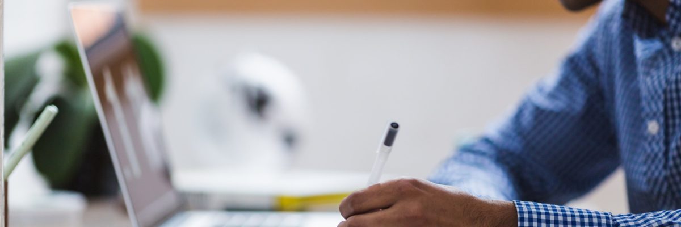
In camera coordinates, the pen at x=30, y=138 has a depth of 1.62 m.
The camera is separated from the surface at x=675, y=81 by 1.98 m.
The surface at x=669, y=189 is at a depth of 2.00 m.
